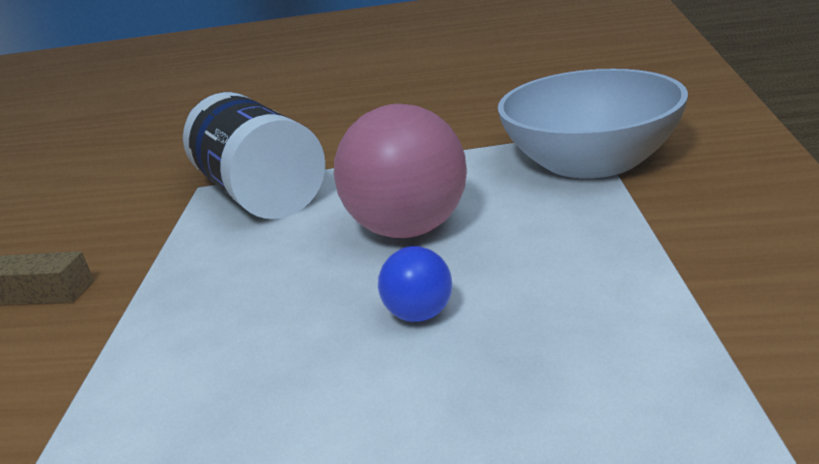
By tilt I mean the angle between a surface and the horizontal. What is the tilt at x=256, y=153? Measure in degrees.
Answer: 90°
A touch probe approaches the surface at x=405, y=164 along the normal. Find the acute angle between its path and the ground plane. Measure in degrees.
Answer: 27°
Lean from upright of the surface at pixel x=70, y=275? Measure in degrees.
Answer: 0°
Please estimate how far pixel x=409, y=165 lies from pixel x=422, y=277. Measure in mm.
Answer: 65 mm
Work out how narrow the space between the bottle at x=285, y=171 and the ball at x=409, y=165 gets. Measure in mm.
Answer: 35 mm
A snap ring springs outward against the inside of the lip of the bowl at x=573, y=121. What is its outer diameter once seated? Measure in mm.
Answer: 97 mm
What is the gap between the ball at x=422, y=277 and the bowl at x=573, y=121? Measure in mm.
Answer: 106 mm
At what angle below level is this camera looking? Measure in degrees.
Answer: 28°
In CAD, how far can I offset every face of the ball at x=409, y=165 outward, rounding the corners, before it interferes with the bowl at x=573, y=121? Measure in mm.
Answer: 38 mm
